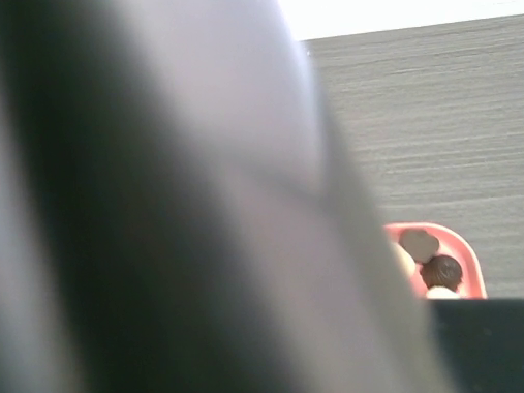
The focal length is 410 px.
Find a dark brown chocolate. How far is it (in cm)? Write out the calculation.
Location: (421, 244)
Endpoints: (406, 230), (432, 256)
Size in pixels = sqrt((432 - 406)^2 + (256 - 230)^2) = 37 px
Actual size ≈ 2.6 cm
Depth = focal length * actual size / size in pixels = 410 * 2.6 / 37 = 28.8 cm
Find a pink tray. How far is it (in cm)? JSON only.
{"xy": [453, 244], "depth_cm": 30.1}
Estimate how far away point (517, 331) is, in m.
0.03
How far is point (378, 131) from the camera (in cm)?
36.5
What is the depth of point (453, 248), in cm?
30.1
